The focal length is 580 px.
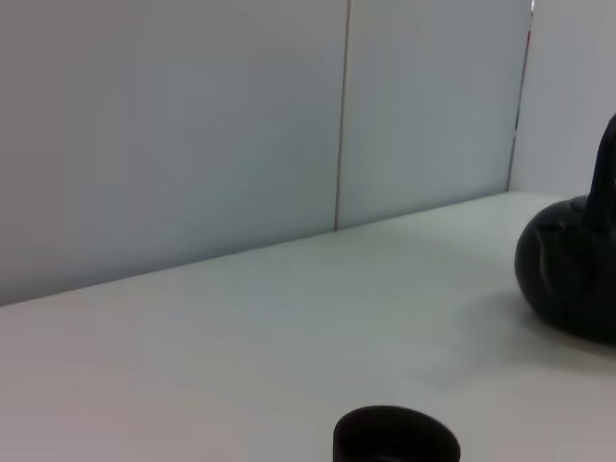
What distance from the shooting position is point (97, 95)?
0.448 meters

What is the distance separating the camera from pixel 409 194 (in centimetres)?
74.9

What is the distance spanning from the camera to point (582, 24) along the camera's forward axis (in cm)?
80.6

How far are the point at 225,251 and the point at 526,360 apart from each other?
0.297 m

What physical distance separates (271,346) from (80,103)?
9.15 inches

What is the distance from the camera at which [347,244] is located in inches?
24.12

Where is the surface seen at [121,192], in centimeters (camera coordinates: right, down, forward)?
(-14.6, -3.3, 48.0)

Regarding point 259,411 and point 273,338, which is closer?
point 259,411

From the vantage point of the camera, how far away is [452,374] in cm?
35.2

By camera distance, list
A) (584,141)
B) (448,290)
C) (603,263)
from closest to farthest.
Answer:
(603,263) < (448,290) < (584,141)

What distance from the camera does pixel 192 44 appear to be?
1.609 ft

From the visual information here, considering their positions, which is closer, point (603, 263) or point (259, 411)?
point (259, 411)

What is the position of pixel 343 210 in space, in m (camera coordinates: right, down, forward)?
(0.048, -0.026, 0.668)

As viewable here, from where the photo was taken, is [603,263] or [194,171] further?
[194,171]

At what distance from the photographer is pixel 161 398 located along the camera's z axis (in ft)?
1.046

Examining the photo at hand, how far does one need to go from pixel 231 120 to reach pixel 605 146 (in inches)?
12.02

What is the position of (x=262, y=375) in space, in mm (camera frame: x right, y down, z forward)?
(-23, 84, 345)

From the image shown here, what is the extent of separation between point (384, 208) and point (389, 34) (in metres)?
0.201

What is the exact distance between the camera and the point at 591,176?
0.847 metres

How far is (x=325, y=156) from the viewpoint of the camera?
0.628 metres

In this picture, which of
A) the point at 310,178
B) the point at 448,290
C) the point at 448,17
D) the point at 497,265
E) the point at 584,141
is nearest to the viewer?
the point at 448,290

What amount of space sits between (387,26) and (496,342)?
38.9 centimetres

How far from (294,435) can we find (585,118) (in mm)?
724
